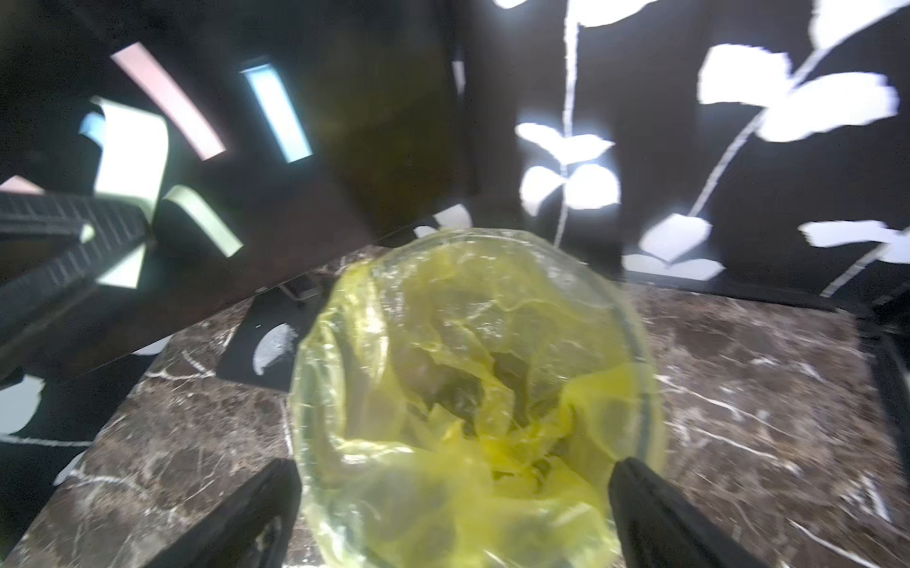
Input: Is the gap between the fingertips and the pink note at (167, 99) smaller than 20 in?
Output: yes
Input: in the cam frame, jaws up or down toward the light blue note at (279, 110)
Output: up
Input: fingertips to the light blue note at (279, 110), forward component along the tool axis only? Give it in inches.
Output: 9.6 in
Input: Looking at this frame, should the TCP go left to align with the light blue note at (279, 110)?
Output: yes
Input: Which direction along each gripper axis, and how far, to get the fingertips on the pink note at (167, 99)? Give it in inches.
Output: 8.7 in left, 4.0 in up, 8.6 in forward
